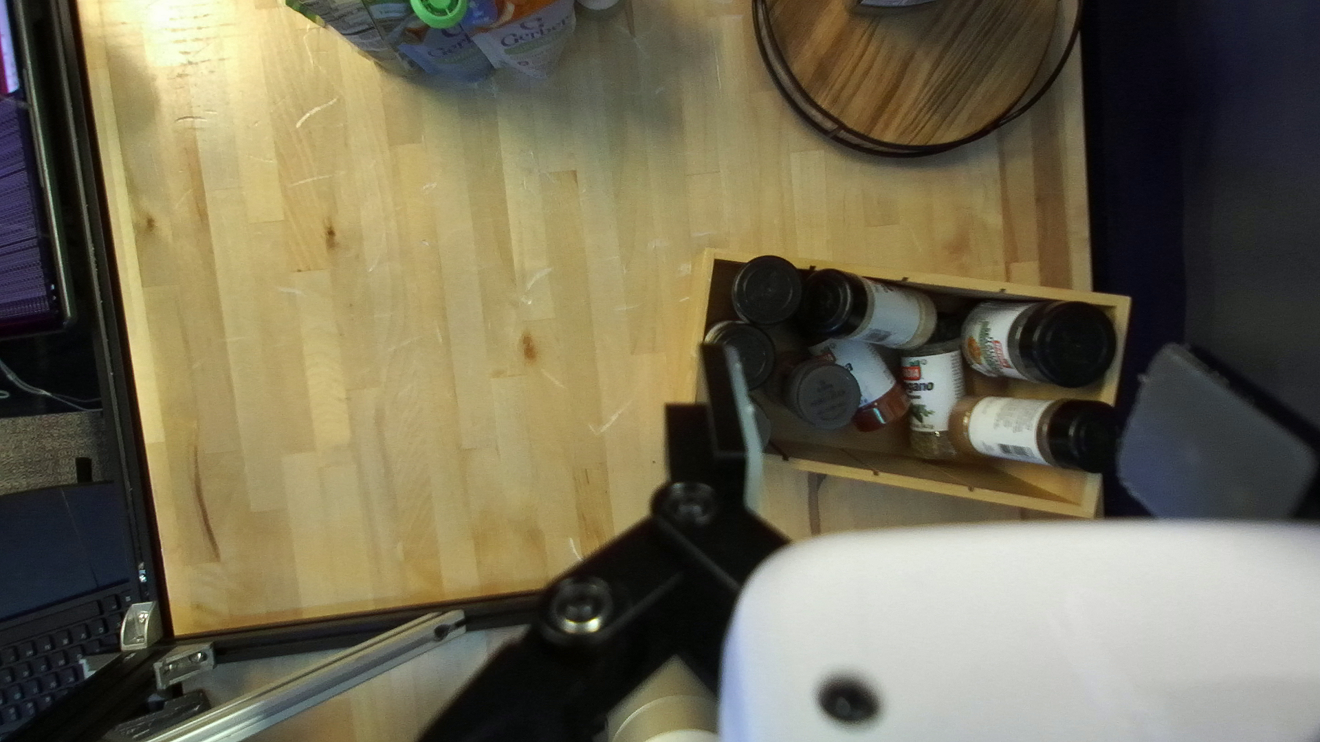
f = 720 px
Operator: Does the black-capped jar at [1033, 341] come in wider than 110 millimeters?
(A) No
(B) Yes
Robot: (A) No
Operator: To drag the wooden box at [854, 454] across to the black-capped jar at [1033, 341], does it go up or down in the image?
(A) down
(B) up
Robot: (B) up
